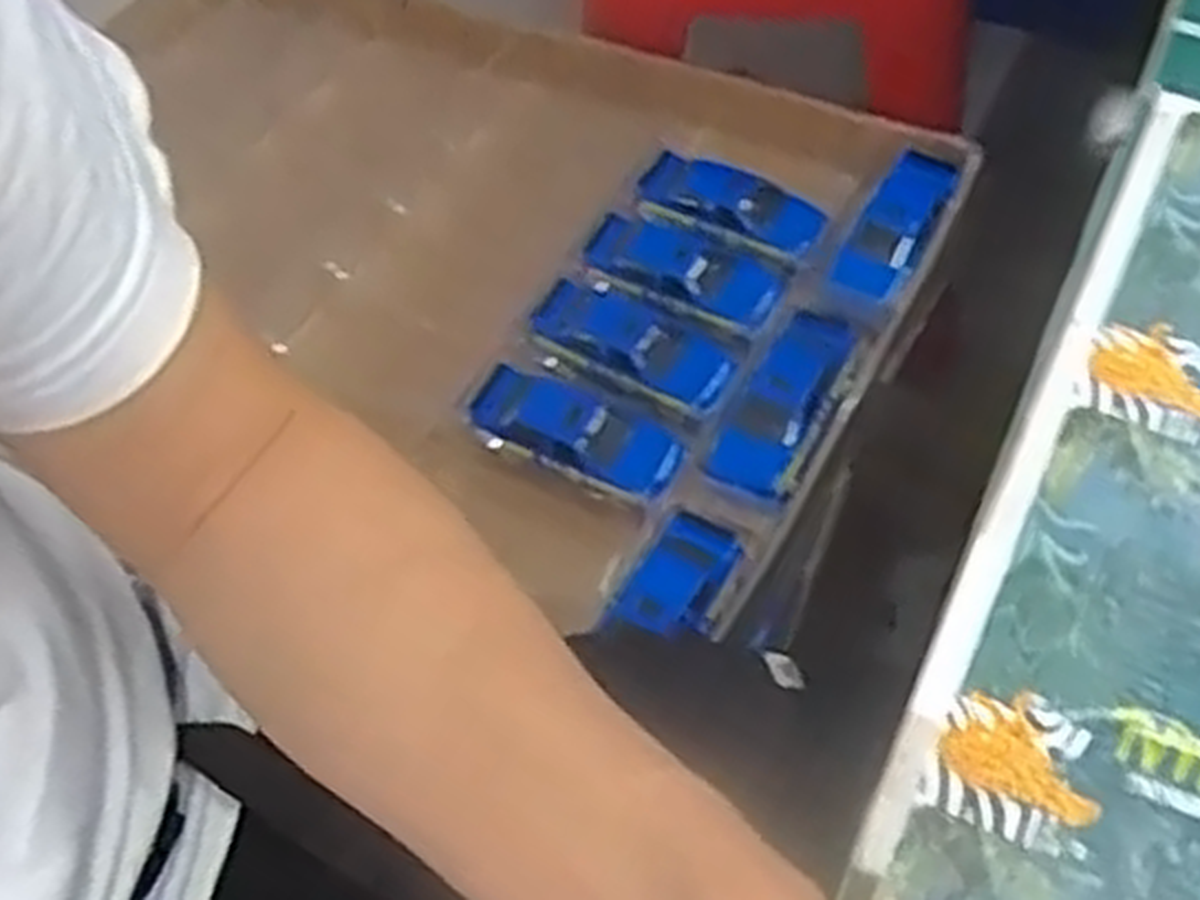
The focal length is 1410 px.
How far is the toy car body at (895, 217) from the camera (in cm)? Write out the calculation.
Edges: (936, 157), (858, 294)
Physical span ≈ 10.1 cm
Span in the image = √((936 − 858)² + (294 − 157)²) = 158 px
Distance = focal length × physical span / span in the image = 1410 × 10.1 / 158 = 90.1 cm
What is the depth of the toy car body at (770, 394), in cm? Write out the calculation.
Edges: (828, 316), (736, 488)
Physical span ≈ 11.5 cm
Span in the image = √((828 − 736)² + (488 − 316)²) = 195 px
Distance = focal length × physical span / span in the image = 1410 × 11.5 / 195 = 83.2 cm
